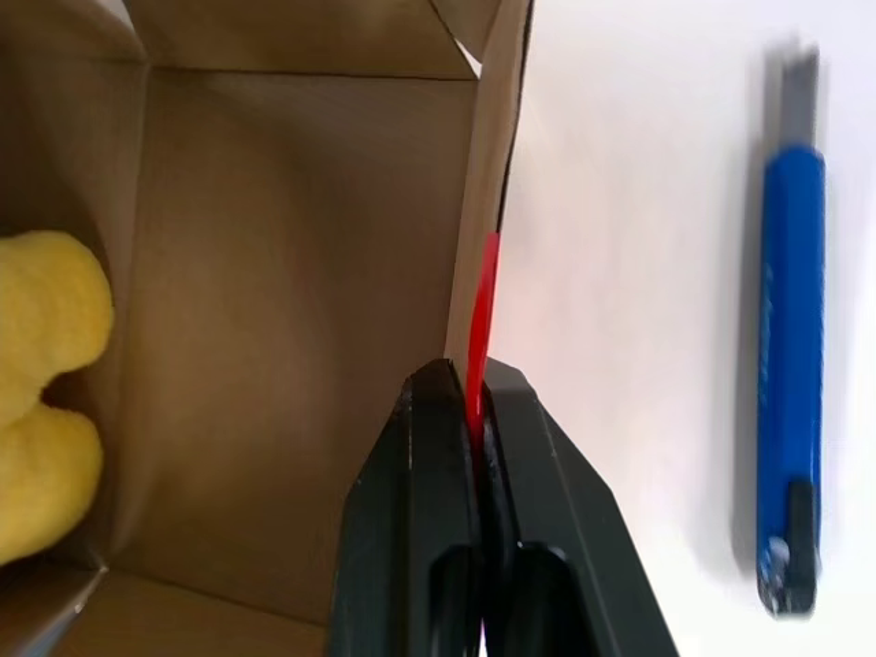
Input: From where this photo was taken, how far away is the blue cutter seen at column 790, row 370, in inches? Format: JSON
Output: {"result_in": 5.4}
